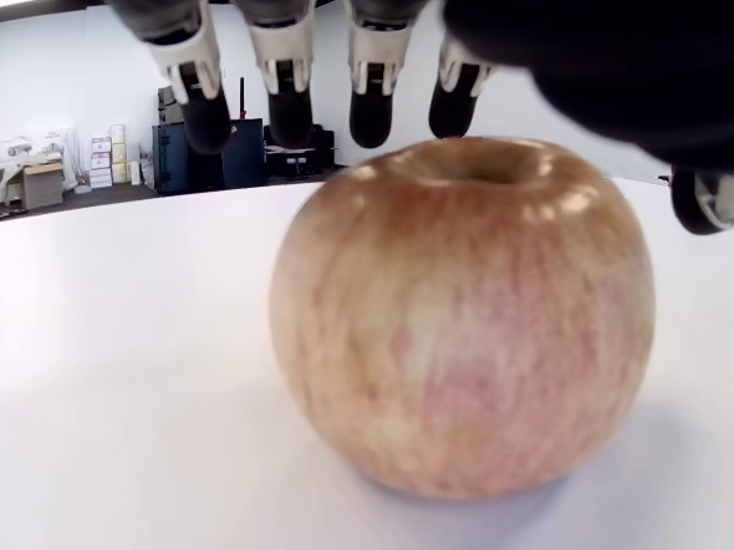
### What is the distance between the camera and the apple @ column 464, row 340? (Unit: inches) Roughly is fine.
About 3 in.

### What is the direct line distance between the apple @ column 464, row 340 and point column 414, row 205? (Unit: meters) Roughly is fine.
About 0.02 m.

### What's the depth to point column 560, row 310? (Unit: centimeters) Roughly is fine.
About 7 cm.

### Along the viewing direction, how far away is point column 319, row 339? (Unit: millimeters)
About 77 mm.

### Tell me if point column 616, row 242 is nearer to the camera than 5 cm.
No.

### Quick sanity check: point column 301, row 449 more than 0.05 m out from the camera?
Yes.

